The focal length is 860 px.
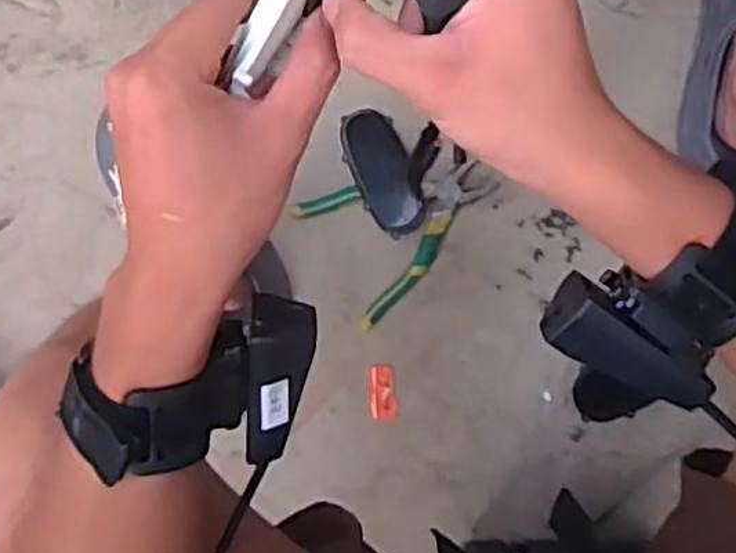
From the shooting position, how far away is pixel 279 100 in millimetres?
320

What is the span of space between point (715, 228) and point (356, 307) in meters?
0.556

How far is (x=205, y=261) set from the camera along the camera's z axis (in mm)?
326

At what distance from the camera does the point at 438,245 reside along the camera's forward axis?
2.756ft

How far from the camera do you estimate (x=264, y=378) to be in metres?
0.371

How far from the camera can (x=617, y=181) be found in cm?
31.2

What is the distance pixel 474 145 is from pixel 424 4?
2.23 inches

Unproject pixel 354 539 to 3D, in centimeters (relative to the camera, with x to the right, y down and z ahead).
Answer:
(-0.9, 15.9, 57.1)

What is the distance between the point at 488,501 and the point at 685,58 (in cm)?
46.7

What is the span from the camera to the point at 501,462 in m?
0.882

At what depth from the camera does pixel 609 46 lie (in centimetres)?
80.5

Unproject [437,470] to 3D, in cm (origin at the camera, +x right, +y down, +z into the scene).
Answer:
(6.7, 18.2, 88.1)

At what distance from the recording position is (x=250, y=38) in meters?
0.321

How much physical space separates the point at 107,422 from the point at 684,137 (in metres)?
0.633

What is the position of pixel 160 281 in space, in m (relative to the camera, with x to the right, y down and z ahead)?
(-0.078, 0.000, 0.326)

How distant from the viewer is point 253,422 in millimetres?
385
